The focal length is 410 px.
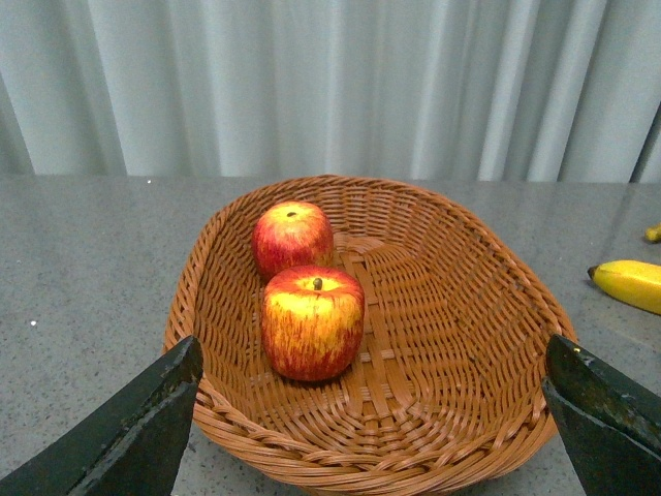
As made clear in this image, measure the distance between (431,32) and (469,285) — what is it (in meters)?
0.402

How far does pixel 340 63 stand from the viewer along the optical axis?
0.579 m

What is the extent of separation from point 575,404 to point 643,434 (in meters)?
0.016

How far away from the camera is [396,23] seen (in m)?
0.571

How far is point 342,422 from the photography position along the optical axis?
0.246m

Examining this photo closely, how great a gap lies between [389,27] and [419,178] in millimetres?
228

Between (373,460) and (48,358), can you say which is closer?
(373,460)

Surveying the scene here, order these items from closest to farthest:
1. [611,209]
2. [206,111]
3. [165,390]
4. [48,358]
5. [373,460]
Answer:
[165,390] → [373,460] → [48,358] → [611,209] → [206,111]

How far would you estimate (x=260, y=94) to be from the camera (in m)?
0.620

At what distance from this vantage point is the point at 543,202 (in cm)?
59.1

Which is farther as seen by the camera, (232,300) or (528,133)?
(528,133)

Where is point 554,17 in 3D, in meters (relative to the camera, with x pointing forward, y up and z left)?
(0.559, 0.325, -0.307)

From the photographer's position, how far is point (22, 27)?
55.7 cm

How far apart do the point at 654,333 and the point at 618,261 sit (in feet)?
0.237

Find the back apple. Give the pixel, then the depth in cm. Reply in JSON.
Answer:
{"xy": [292, 236], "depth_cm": 33.1}

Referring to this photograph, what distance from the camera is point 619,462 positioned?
0.076 meters

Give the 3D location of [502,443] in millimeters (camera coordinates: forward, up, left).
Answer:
(174, -81, -73)

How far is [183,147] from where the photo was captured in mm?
668
